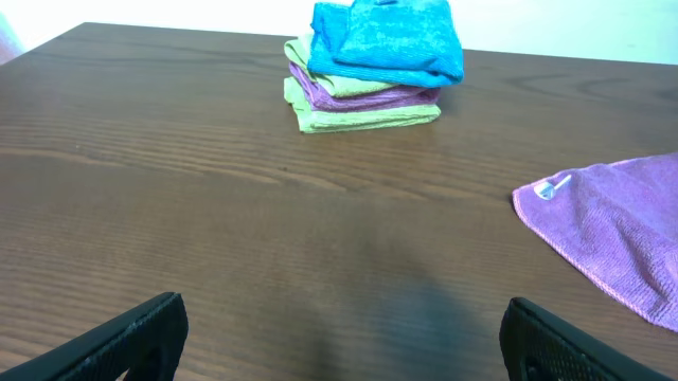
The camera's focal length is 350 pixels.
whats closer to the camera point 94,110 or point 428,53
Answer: Point 428,53.
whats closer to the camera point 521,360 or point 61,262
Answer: Point 521,360.
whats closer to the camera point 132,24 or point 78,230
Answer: Point 78,230.
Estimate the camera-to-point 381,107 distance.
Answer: 369 mm.
